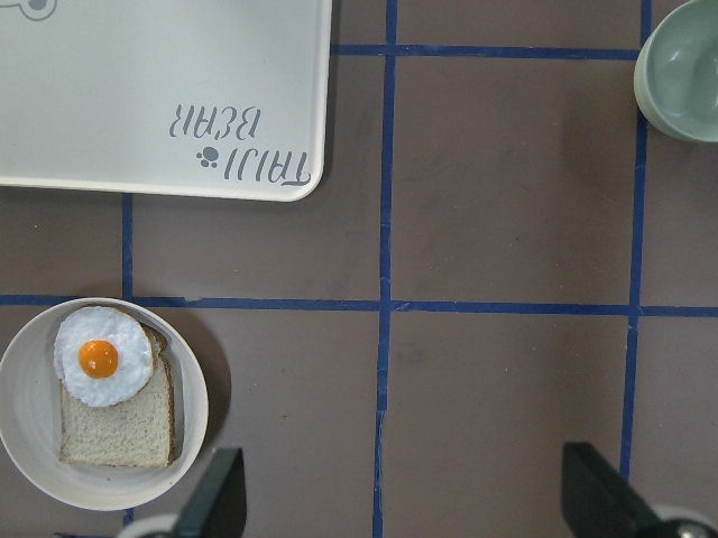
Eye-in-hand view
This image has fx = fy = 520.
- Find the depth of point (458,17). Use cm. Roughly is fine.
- Looks like 48 centimetres.
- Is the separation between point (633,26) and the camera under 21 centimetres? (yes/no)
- No
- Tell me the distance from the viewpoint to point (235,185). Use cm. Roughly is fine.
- The depth is 49 centimetres.
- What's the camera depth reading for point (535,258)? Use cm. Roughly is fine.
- Roughly 50 centimetres from the viewpoint.
